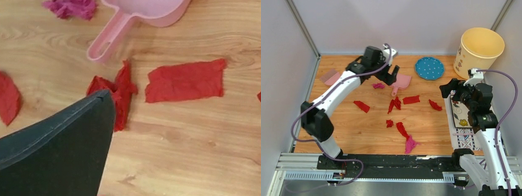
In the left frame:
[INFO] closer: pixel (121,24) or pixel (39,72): pixel (121,24)
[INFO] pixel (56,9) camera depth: 22 in
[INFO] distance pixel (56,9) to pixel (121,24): 5 in
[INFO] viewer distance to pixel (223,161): 16 in
